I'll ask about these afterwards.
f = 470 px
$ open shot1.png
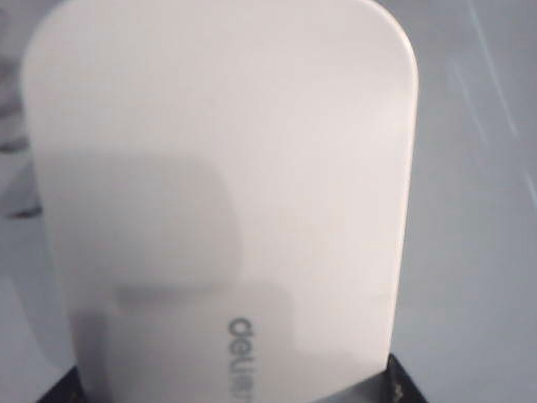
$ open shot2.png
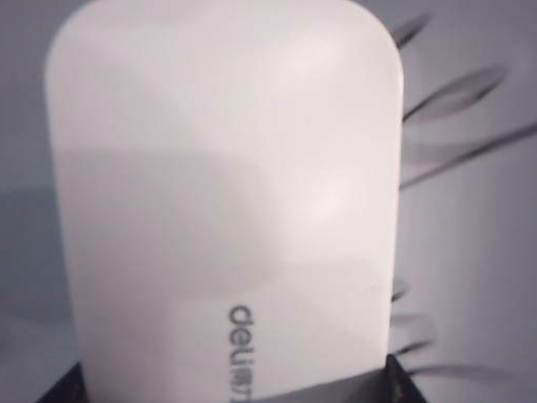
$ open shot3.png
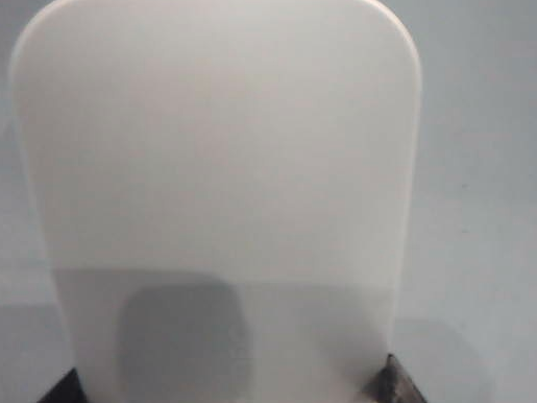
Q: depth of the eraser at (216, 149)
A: roughly 3.2 in
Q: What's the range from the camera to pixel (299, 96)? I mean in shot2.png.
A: roughly 3.3 in
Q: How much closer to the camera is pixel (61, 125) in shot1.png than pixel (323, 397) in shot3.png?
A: 0.9 in
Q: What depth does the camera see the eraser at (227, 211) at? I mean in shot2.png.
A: roughly 3.4 in
